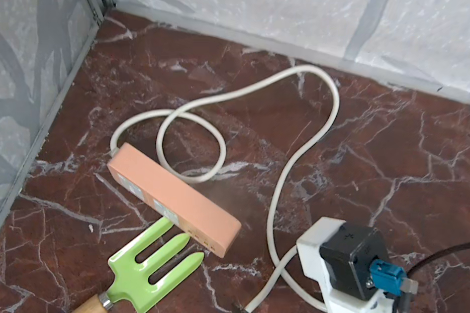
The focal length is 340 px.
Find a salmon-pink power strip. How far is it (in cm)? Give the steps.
Position in the image: (212, 226)
Edges: (114, 156), (232, 241)
Apparent size = √((232 - 114)² + (241 - 156)²) = 145 px
Physical size ≈ 15.4 cm
Depth = focal length × physical size / apparent size = 340 × 15.4 / 145 = 36.1 cm
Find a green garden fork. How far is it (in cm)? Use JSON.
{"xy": [132, 287], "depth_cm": 36.6}
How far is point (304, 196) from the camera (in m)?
0.418
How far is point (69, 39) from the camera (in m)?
0.484
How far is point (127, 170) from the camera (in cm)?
36.2
